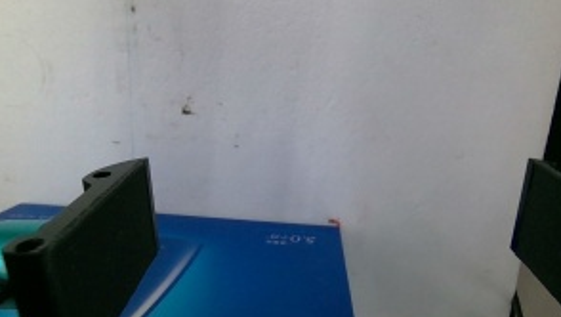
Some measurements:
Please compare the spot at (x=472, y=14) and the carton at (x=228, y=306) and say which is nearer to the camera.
The carton at (x=228, y=306).
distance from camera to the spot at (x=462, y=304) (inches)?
12.7 inches.
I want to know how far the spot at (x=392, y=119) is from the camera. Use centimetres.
29.2 centimetres.
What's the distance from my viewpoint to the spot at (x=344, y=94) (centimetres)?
29.0 centimetres.
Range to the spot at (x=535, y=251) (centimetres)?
9.1 centimetres.
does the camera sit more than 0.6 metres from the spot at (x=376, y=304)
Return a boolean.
False
